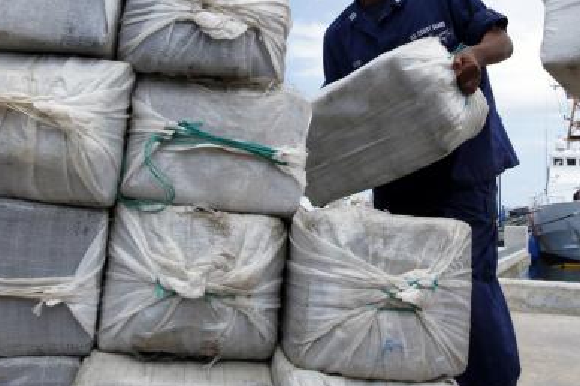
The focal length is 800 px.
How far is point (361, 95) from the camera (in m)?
1.812
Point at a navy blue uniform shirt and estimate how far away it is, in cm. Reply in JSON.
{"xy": [410, 24], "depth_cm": 217.4}
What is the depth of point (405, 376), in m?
1.439
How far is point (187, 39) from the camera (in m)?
1.505
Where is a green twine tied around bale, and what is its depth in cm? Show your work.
Pixel: (192, 136)
Opposite edges: (120, 177), (277, 147)
Size in the image = √((277 - 120)² + (177 - 147)²) = 160 px
Physical size ≈ 29.6 cm
Depth = focal length · physical size / size in the image = 800 · 29.6 / 160 = 148.0 cm
